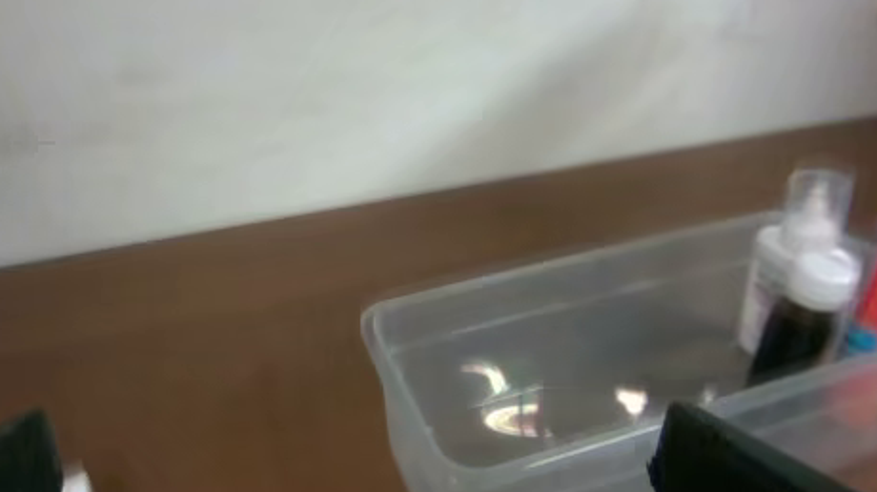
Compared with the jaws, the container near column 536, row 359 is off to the right.
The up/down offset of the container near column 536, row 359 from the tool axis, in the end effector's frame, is 19.4 cm down.
